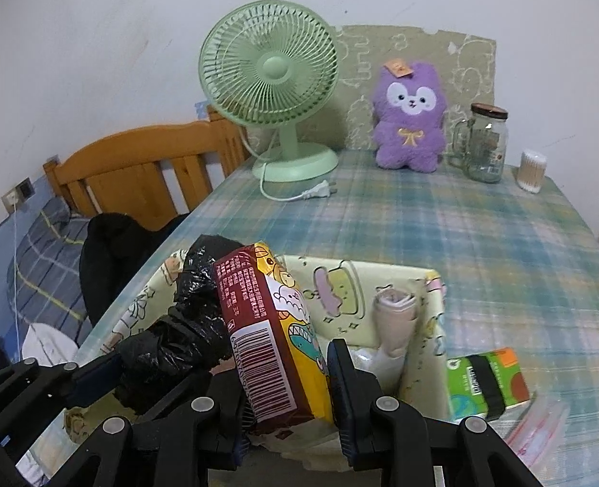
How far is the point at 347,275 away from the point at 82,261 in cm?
81.1

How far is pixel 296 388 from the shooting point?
0.230 feet

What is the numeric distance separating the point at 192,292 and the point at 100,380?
6.7 centimetres

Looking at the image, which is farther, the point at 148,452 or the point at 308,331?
the point at 308,331

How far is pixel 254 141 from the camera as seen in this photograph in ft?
2.243

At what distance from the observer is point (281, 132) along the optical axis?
0.543 meters

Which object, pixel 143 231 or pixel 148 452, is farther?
pixel 143 231

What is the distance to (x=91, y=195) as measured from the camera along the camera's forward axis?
947 mm

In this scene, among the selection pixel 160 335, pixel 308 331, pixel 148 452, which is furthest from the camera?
pixel 160 335

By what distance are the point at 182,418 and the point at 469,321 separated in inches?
10.56

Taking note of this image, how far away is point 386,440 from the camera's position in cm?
6.1

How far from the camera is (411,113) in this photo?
0.467 m

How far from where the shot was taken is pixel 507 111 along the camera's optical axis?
46.5 cm

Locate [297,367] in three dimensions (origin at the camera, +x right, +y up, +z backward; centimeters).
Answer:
(-0.1, -3.3, -7.5)

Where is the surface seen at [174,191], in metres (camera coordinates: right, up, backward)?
(-0.375, 0.164, -0.828)

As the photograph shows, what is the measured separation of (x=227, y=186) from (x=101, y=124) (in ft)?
1.977

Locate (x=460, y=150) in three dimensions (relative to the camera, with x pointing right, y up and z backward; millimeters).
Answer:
(347, 210, -553)

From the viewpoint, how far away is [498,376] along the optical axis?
17.2 cm

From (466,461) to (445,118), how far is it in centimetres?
63.6

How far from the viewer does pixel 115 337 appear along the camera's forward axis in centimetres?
15.8

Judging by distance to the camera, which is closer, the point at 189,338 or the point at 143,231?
the point at 189,338

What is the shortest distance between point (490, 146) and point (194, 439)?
57.1 cm

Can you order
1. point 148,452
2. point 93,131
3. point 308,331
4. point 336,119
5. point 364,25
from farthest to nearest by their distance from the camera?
point 93,131 → point 336,119 → point 364,25 → point 308,331 → point 148,452
